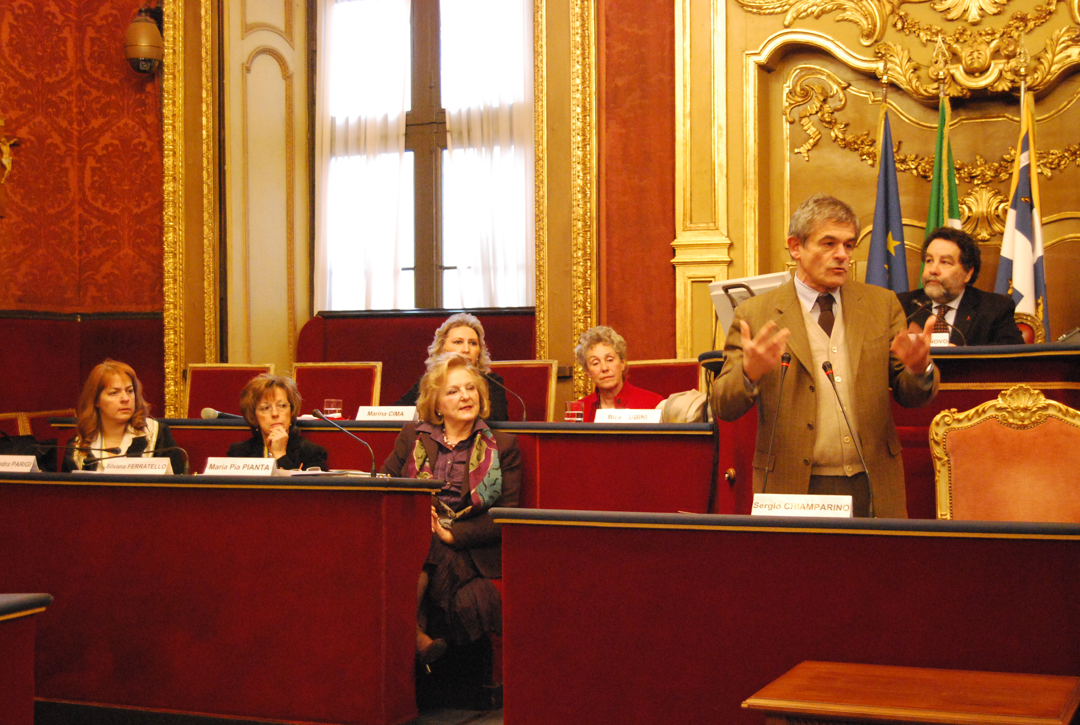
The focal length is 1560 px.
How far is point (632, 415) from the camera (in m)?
5.793
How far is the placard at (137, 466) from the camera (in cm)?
588.0
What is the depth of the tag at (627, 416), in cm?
582.0
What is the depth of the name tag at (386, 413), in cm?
710.0
